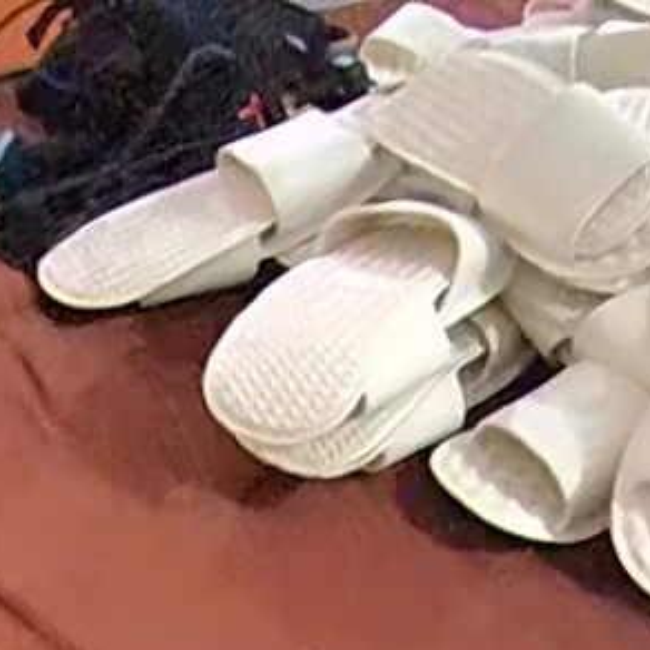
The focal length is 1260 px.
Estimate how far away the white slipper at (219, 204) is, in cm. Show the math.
Edges: (39, 287), (370, 100)
Actual span parallel to the image plane ≈ 25.3 cm
Span in the image = sqrt((370 - 39)^2 + (287 - 100)^2) = 380 px
Distance = focal length * actual span / span in the image = 1260 * 25.3 / 380 = 83.9 cm
